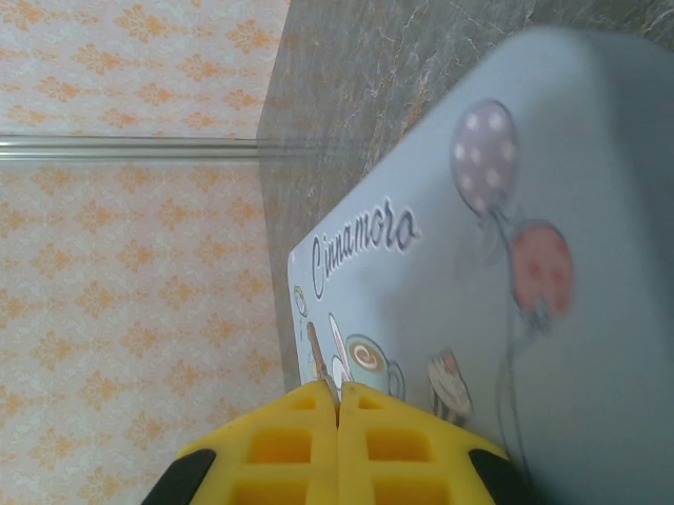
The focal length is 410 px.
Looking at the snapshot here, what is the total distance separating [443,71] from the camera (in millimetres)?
197

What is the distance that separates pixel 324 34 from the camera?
1.159 ft

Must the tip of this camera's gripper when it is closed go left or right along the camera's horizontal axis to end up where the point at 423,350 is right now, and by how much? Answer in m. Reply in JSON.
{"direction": "right", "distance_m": 0.017}

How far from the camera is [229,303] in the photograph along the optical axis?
73.0 cm

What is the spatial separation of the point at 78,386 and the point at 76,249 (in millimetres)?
218

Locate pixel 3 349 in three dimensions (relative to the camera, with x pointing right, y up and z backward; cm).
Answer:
(-50.6, -15.1, -61.2)

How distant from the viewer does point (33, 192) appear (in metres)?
0.672

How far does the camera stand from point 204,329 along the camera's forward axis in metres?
0.708

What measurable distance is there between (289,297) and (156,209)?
333 millimetres

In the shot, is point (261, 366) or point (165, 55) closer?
point (165, 55)

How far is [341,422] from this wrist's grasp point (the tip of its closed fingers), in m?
0.021

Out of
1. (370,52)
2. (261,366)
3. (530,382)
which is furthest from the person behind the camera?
(261,366)

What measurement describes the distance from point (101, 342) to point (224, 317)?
0.194 meters

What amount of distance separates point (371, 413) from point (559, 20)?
0.139 metres

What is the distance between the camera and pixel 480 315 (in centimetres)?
7.2

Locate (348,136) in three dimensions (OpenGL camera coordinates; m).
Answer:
(0.005, 0.088, -0.320)

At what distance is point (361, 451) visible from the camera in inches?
2.52

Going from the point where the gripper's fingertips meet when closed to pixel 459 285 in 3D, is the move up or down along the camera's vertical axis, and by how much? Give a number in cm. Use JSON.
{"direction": "up", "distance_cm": 2.8}

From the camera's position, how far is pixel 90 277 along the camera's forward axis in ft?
2.202

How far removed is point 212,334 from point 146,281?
0.142 meters

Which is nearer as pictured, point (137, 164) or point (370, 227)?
point (370, 227)

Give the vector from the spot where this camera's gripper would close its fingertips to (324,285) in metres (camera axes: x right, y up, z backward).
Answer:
(-0.006, 0.022, -0.054)

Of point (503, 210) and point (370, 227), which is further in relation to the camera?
point (370, 227)

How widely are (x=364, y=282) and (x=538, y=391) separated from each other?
61 mm

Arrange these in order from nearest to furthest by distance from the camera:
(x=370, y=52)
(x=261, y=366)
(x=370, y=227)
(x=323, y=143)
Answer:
1. (x=370, y=227)
2. (x=370, y=52)
3. (x=323, y=143)
4. (x=261, y=366)

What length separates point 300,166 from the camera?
18.04 inches

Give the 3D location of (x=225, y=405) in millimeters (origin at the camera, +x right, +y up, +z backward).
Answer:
(-194, -263, -690)
